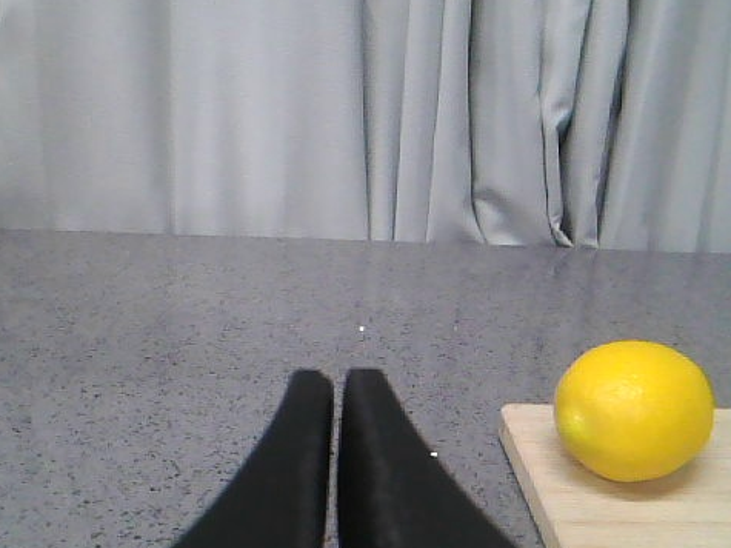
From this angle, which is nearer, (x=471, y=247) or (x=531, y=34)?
(x=531, y=34)

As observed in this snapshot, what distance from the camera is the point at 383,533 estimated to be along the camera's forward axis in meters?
0.08

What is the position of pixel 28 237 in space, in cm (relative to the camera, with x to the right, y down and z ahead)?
(-32.3, -3.5, 72.0)

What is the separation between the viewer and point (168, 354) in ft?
1.73

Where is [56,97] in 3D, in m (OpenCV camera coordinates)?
(-0.291, -0.166, 0.698)

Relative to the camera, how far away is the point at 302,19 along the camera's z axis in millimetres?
686

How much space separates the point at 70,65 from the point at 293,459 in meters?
0.69

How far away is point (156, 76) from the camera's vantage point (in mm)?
706

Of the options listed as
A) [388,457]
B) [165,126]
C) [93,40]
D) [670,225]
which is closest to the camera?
[388,457]

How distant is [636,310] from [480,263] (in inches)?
5.69

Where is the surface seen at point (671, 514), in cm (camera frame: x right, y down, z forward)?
(14.3, 11.2, 37.5)

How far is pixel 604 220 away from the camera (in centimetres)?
77.9

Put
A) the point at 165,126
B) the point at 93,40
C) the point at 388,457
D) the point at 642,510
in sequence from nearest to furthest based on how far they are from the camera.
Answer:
1. the point at 388,457
2. the point at 642,510
3. the point at 93,40
4. the point at 165,126

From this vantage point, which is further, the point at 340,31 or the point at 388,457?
the point at 340,31

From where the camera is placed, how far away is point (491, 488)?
0.41 metres

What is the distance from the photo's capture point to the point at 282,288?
644mm

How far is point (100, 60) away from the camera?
2.260 ft

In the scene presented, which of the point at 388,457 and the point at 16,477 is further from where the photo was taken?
the point at 16,477

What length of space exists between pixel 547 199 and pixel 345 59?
9.53 inches

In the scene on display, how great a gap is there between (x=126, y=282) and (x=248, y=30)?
0.26 metres

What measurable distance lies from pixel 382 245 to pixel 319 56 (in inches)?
7.70

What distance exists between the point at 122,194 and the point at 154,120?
0.267 ft

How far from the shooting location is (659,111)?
0.74 m
